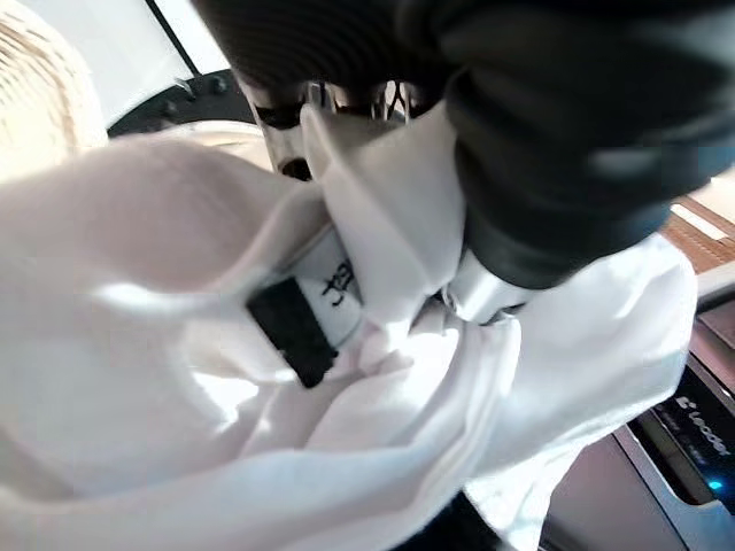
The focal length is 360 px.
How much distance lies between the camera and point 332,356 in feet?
0.282

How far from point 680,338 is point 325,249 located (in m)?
0.121

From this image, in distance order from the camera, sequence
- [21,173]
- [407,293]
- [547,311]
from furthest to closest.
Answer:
[21,173] → [547,311] → [407,293]

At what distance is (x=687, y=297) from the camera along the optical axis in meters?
0.121

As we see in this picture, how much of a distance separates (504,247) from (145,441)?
0.317ft

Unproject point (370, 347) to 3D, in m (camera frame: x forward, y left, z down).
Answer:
(0.091, 0.001, 0.013)

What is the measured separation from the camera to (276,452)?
0.287 feet

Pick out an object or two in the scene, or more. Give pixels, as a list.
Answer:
- white cloth (172, 346)

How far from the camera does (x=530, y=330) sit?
113mm

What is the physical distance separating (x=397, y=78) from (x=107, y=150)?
81 mm

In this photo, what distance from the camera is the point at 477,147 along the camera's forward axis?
61 mm

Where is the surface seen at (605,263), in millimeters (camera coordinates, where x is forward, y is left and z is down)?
(116, -74, -11)

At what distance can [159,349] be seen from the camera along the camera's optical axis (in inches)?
3.52

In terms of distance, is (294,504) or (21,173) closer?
(294,504)

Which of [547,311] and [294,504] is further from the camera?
[547,311]

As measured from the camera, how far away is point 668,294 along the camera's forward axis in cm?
12.1

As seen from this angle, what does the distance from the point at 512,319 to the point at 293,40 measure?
0.272 ft

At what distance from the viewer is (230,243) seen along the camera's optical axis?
0.092 meters
